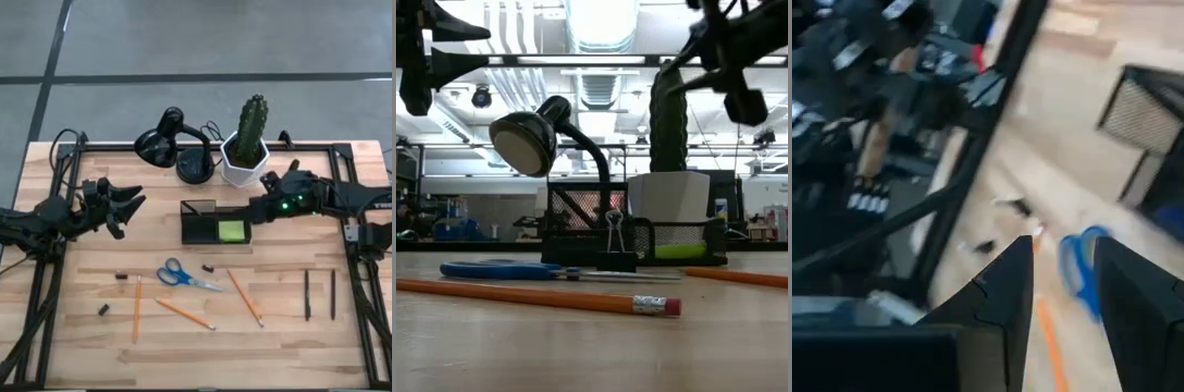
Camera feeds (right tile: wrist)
1. Distance from the jaw tips to the scissors located at <1078, 266> along the approach axis?
24.2 cm
2. Would you say the scissors located at <1078, 266> is left or right of the gripper?
Right
3. Using the camera on my hand, how far up or down is the scissors located at <1078, 266> from where I point?
Down by 15.7 cm
